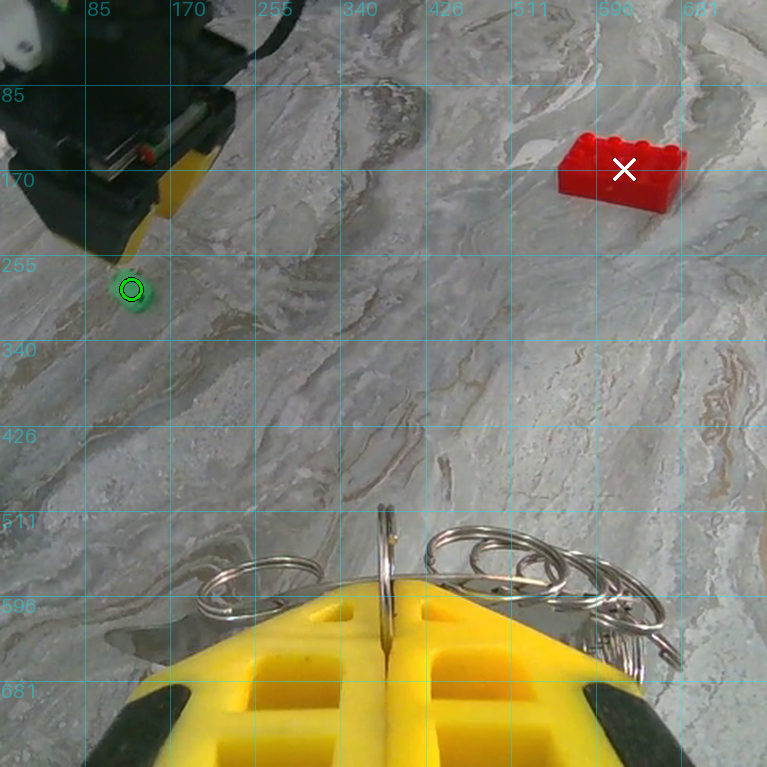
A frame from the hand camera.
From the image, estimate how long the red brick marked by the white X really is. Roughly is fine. around 3 inches
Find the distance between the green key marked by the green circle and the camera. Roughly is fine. around 17 inches
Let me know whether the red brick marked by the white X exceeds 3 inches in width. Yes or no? no
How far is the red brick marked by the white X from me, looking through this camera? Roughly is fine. around 14 inches
